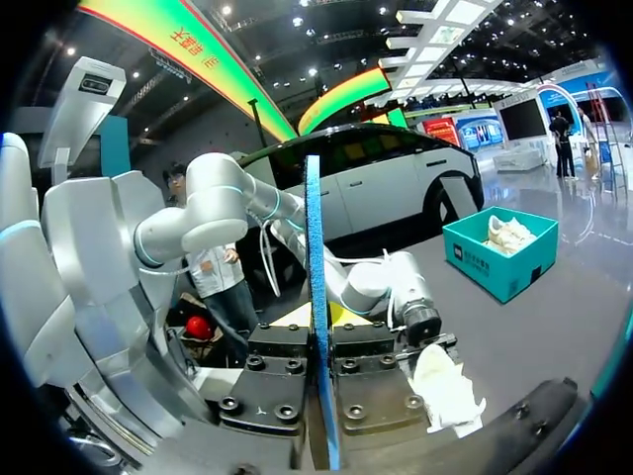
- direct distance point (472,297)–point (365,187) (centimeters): 222.5
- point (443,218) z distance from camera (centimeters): 258.3
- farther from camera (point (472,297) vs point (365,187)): point (365,187)
